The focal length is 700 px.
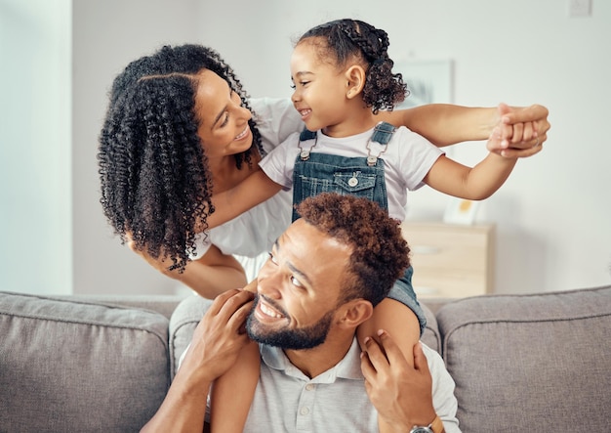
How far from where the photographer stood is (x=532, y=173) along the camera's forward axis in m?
4.23

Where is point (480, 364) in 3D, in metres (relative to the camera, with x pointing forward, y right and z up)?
(1.77, 0.44, -0.37)

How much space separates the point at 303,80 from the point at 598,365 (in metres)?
1.02

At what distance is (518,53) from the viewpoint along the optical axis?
421 centimetres

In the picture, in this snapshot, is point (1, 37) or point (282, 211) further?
point (1, 37)

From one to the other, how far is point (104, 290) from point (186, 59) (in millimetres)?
2593

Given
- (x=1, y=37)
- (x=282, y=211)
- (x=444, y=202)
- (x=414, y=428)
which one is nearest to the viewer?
(x=414, y=428)

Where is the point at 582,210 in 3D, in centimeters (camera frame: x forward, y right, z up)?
(415, 163, 3)

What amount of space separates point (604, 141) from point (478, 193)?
9.51ft

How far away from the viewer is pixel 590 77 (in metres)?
4.09

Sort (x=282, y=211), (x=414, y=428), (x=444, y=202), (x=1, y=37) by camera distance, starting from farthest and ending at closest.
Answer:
(x=444, y=202) > (x=1, y=37) > (x=282, y=211) > (x=414, y=428)

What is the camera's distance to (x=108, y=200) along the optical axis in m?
1.70

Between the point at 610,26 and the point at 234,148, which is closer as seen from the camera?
the point at 234,148

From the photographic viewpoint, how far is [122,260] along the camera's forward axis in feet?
13.4

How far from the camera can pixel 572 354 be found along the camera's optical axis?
5.80 ft

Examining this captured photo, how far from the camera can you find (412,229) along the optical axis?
4.04 metres

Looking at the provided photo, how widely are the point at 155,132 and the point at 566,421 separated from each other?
47.6 inches

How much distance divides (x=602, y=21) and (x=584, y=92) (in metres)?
0.41

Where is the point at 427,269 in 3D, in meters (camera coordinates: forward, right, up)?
(4.02, 0.70, -0.30)

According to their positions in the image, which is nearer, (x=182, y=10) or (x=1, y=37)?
(x=1, y=37)

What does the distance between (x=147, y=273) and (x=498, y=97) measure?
240 cm

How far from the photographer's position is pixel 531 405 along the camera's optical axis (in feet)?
5.68

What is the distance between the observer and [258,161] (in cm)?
191
